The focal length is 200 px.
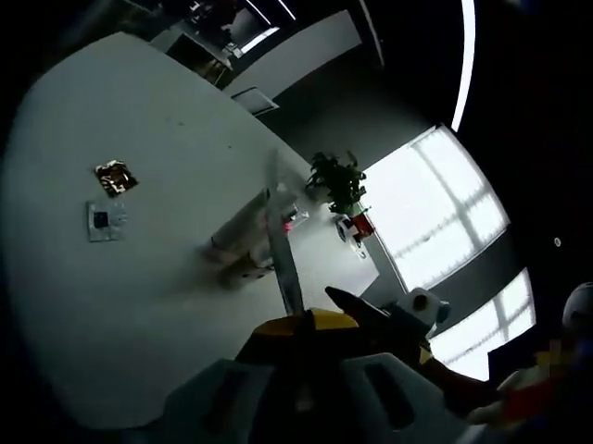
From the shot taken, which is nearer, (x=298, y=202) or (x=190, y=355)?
(x=190, y=355)

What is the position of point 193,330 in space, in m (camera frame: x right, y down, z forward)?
(-0.144, 0.148, 0.205)

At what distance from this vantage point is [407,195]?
226.5 centimetres

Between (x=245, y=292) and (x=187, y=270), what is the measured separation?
0.388ft

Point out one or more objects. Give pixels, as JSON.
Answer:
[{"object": "sachet", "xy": [116, 178]}]

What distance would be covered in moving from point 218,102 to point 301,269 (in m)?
0.799

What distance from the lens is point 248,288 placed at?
0.345m

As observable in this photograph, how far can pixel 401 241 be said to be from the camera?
2243 millimetres

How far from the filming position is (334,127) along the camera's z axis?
2743 millimetres

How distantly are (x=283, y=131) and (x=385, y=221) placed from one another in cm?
222.3

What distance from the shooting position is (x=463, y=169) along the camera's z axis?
1892mm

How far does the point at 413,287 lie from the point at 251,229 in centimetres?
248.0

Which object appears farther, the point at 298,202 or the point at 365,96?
the point at 365,96

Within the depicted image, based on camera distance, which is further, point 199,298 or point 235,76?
point 235,76

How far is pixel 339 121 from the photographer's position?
106.89 inches

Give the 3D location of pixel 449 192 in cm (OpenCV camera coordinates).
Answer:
(194.1, -37.0, 198.1)

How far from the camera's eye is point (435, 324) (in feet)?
0.713

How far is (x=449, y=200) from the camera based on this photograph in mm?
1974
